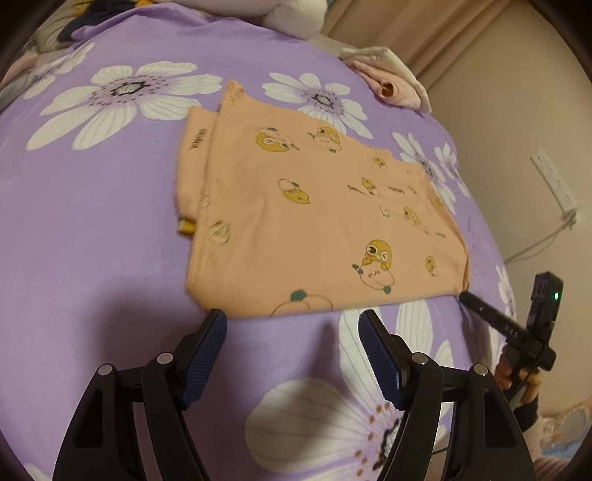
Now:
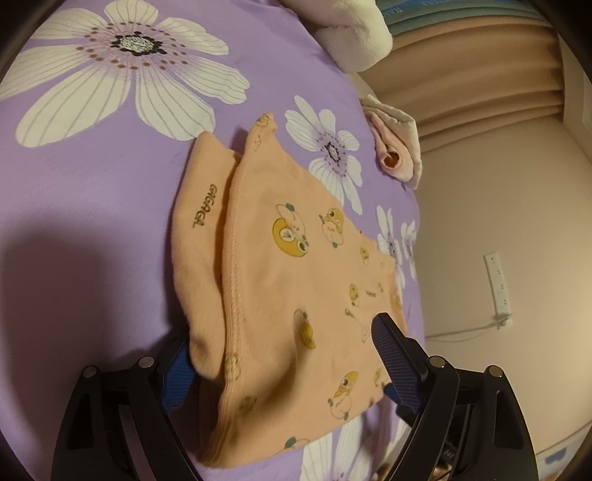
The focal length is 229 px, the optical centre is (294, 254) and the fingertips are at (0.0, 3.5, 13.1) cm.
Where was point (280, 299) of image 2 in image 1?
[261, 172]
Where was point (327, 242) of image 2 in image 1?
[322, 149]
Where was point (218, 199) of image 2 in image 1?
[208, 134]
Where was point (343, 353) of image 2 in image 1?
[358, 221]
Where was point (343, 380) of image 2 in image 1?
[368, 247]
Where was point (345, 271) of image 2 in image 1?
[352, 168]
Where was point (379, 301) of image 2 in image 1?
[412, 199]
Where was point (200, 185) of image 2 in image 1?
[192, 131]
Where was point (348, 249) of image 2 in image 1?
[353, 156]
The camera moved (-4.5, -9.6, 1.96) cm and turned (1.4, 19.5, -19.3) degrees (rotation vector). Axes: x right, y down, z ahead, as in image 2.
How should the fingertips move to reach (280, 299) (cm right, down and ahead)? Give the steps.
Same point in image 1: (261, 172)
Lens distortion: small
Corrected for the turn = (261, 172) rotated by (-1.4, -19.5, 19.3) degrees = (209, 150)
Shift in y = 150 - 299 = -149 px
Pixels from centre = 150 - 254 = -104 px
Depth = (focal length · move down - pixels from centre · move ahead) / shift = (229 · (-9.6) - (-104) · 1.96) / (-149) = (-2198.4 - (-203.84)) / (-149) = -1994.56 / (-149) = 13.4 cm
Right of the camera = (x - centre x) · depth / focal length = (280 - 294) · 13.4 / 229 = -0.8 cm
Down from the camera = (y - centre y) · depth / focal length = (299 - 254) · 13.4 / 229 = 2.6 cm
From the fingertips = (right, down, depth) - fingertips = (-0.8, 2.6, 13.4) - (0.0, 3.5, 13.1) = (-0.8, -0.9, 0.3) cm
Between the fingers? maybe
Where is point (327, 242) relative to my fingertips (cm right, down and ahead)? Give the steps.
Same point in image 1: (322, 149)
Lens distortion: too large to triangulate
Depth by eye ≈ 22.0 cm
Right of the camera = (x - centre x) · depth / focal length = (327 - 294) · 22.0 / 229 = 3.2 cm
Down from the camera = (y - centre y) · depth / focal length = (242 - 254) · 22.0 / 229 = -1.2 cm
From the fingertips = (right, down, depth) - fingertips = (3.2, -1.2, 22.0) - (0.0, 3.5, 13.1) = (3.2, -4.7, 8.9) cm
Between the fingers? no
